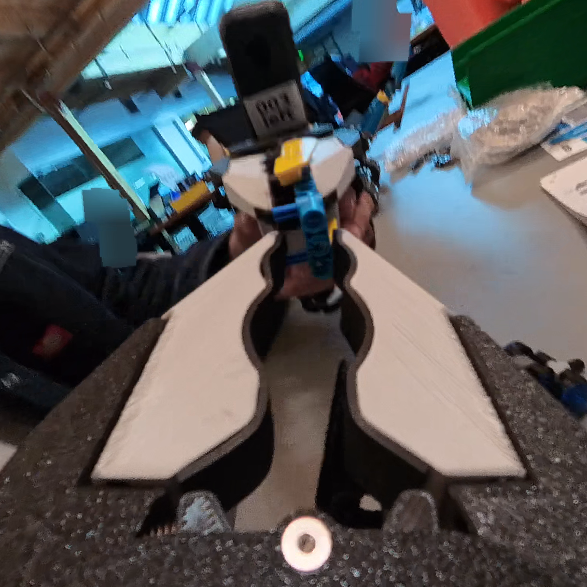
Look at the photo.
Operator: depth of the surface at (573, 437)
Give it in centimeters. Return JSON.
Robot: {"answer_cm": 6.7}
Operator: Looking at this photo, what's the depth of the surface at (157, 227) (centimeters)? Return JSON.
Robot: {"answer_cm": 366.2}
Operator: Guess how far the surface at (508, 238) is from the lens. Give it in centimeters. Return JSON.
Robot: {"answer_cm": 30.4}
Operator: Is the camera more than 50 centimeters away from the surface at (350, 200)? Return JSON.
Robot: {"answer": false}
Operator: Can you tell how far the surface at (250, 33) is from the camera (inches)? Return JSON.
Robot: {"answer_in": 10.1}
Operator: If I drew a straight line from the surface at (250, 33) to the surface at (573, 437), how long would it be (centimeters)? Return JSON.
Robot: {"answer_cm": 27.4}
